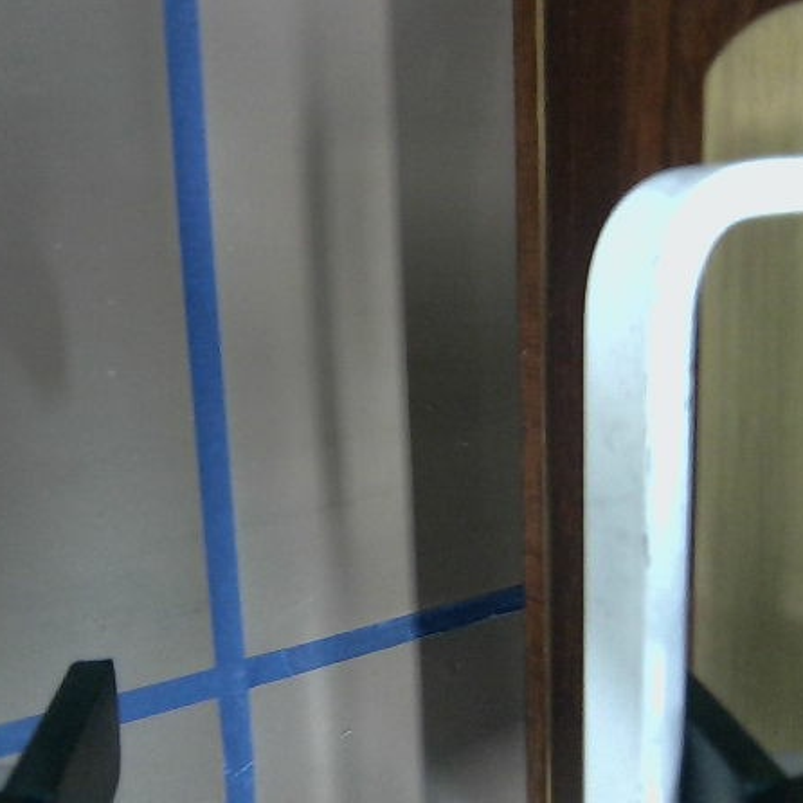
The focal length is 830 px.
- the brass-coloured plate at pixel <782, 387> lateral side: right
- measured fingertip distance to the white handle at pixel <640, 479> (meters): 0.067
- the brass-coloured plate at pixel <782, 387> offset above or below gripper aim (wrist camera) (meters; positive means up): 0.057
